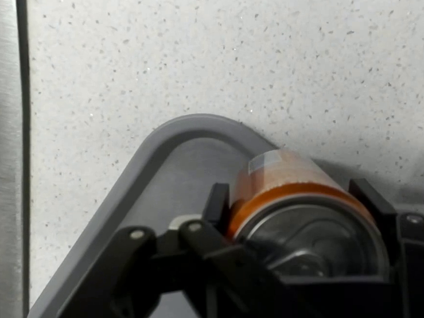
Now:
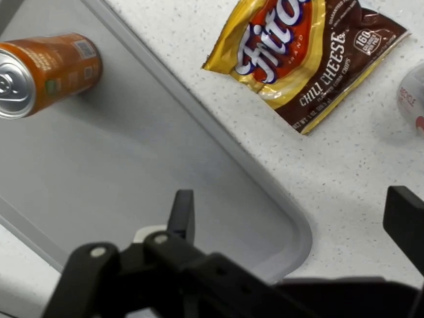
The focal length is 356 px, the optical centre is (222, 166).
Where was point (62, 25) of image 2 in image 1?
hidden
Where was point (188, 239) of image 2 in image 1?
on the gripper
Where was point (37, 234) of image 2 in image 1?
out of view
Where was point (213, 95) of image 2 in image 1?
hidden
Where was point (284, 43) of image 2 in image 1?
out of view
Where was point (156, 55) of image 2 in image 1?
hidden
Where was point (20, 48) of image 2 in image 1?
hidden
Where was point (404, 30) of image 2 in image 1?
out of view
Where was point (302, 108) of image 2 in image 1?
out of view
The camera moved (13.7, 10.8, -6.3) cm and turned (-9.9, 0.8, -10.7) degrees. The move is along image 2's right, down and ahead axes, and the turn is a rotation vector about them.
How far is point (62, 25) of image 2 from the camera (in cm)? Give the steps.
In image 1: hidden, so can't triangulate
Depth ≈ 33.4 cm
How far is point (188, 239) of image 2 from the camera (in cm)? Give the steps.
In image 1: it moves with the camera, so can't triangulate
Depth ≈ 13.4 cm
